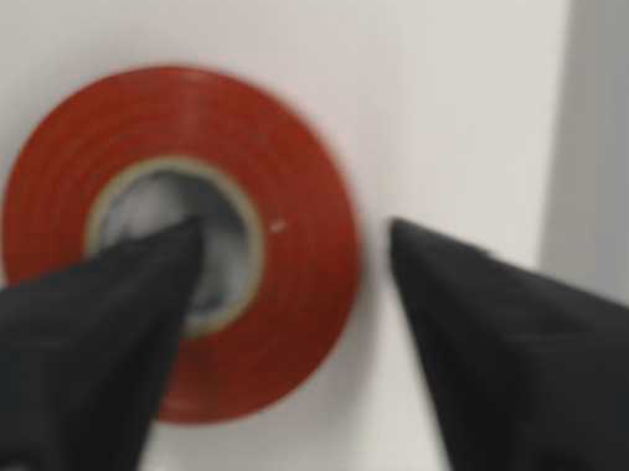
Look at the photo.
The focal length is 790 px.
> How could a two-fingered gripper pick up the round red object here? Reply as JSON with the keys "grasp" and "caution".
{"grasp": "Put one finger in the central hole and the other outside the rim, then close on the ring", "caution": "Grip gently so the core isn't crushed"}
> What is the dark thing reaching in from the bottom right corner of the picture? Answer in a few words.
A black gripper finger
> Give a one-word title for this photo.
Tape
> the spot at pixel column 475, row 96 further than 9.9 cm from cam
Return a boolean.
True
